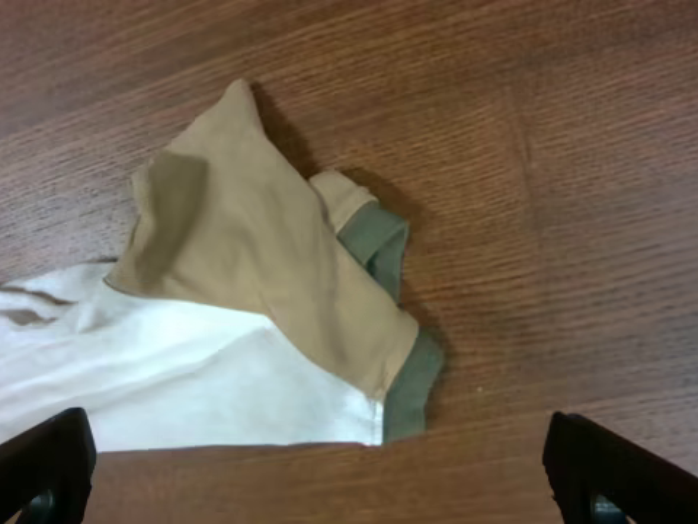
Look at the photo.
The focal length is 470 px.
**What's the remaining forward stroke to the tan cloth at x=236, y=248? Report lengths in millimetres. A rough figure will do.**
115

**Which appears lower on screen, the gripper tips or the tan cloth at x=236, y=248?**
the gripper tips

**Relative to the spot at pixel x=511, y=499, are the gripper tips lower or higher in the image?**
higher

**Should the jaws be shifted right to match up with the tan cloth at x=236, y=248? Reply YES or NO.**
NO

